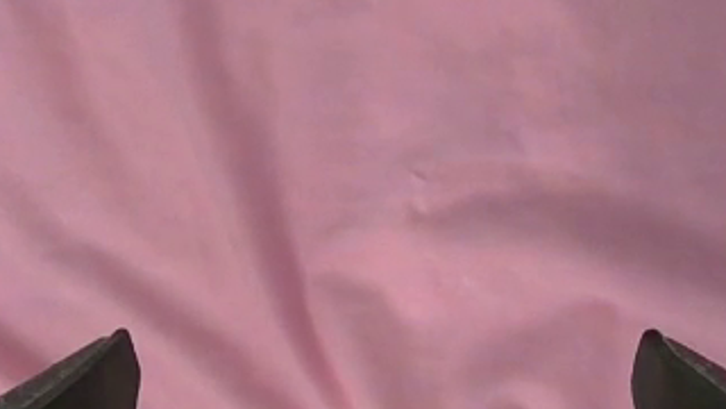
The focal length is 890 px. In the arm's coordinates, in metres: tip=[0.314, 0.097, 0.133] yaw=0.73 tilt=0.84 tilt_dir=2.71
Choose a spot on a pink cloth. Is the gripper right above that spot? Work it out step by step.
Pink cloth: pixel (693, 17)
Going straight down, the gripper lands at: (549, 263)
Gap right in the image ≈ 0.039 m
Gap up in the image ≈ 0.069 m
Image right, in the arm's axes = (cos(yaw), sin(yaw)) = (cos(0.73), sin(0.73)) = (0.745, 0.667)
Image up, in the arm's axes = (-sin(yaw), cos(yaw)) = (-0.667, 0.745)
Move = gap right * image right + gap up * image up = 0.039 * (0.745, 0.667) + 0.069 * (-0.667, 0.745) = (-0.017, 0.077) m
Goal = tip + move = (0.314, 0.097) + (-0.017, 0.077) = (0.297, 0.174) m
Distance to move = sqrt((-0.017)^2 + 0.077^2) = 0.079 m
Lined up (within 0.02 m)? 0.079 >= 0.02, so no
